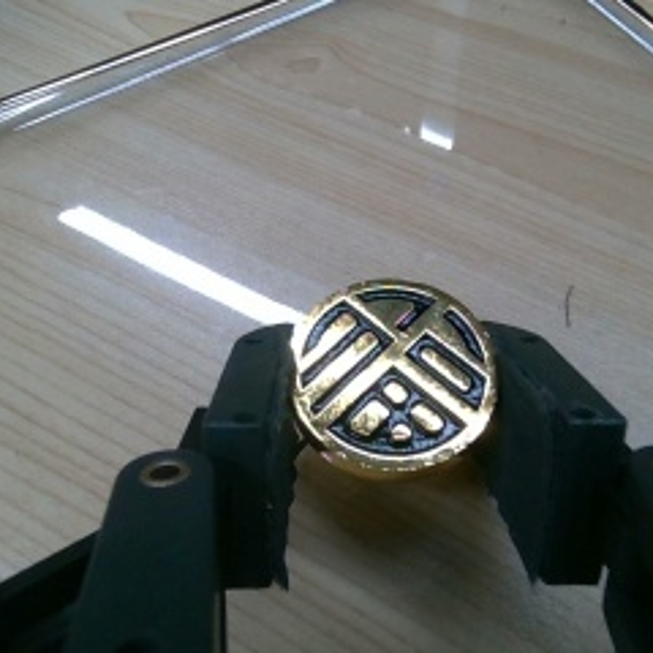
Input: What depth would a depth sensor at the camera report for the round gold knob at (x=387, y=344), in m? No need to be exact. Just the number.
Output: 0.08
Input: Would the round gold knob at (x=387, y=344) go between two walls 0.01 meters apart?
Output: no
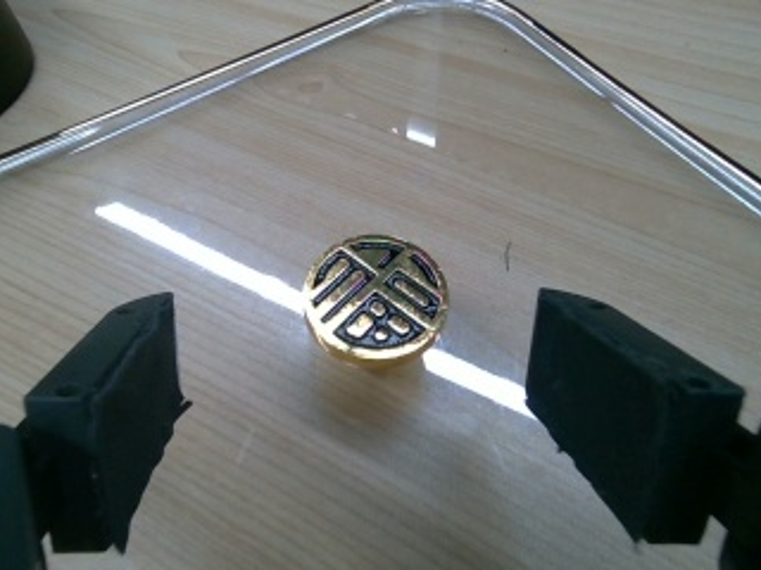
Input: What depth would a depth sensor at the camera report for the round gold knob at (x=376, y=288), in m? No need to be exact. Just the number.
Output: 0.12
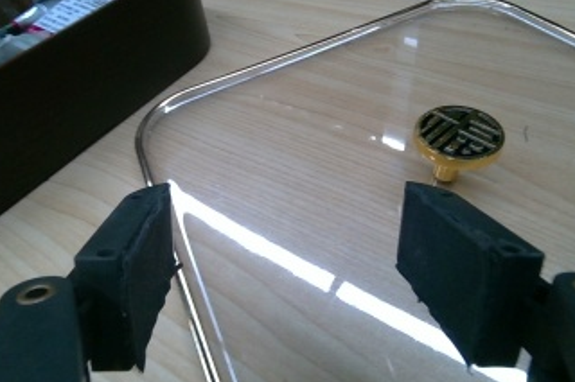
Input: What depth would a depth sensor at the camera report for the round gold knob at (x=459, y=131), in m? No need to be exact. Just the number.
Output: 0.15
